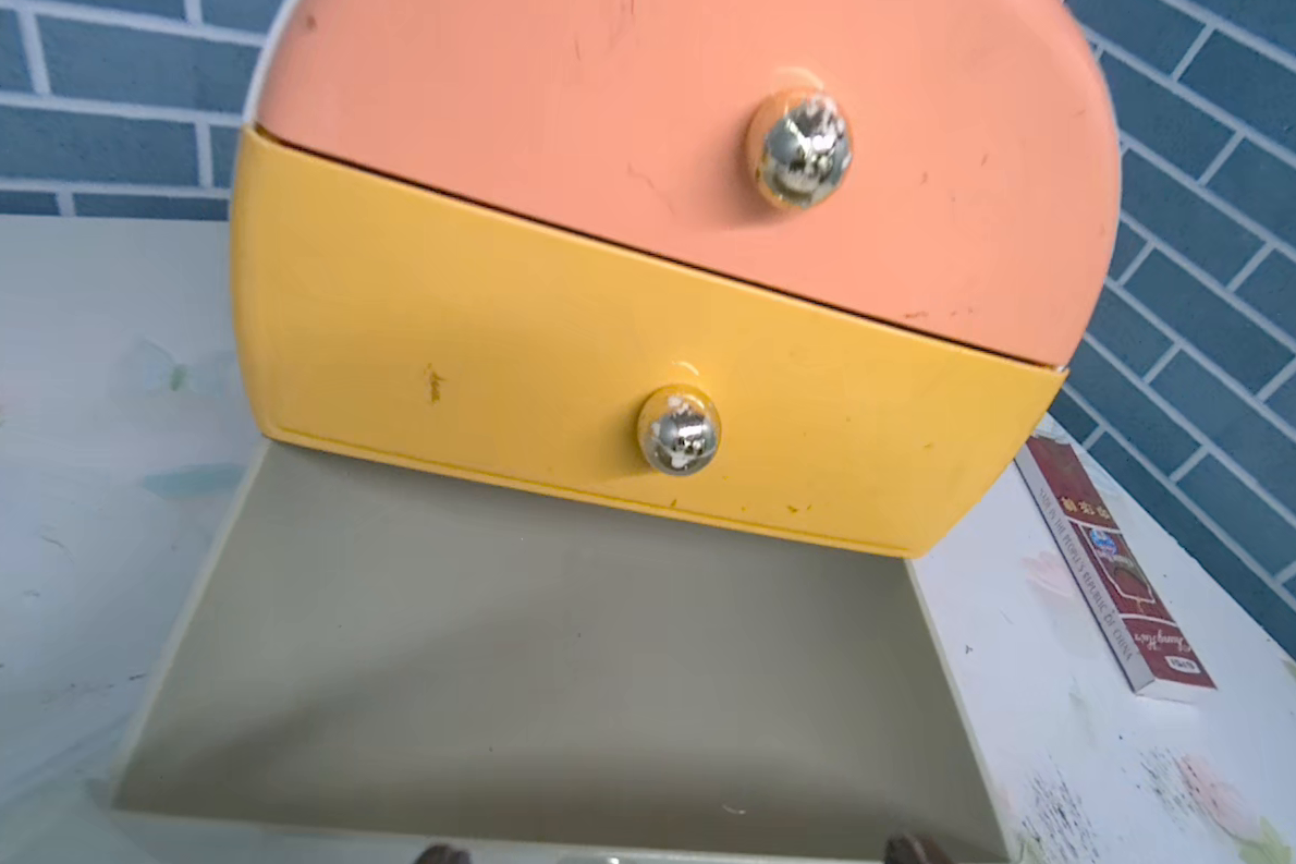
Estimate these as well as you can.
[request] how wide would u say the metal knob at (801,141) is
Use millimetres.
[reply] My estimate is 19mm.
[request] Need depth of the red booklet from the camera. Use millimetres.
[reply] I'd estimate 428mm.
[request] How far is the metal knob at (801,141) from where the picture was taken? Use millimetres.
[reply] 133mm.
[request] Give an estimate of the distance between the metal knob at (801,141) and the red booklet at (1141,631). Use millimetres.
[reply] 417mm or so.
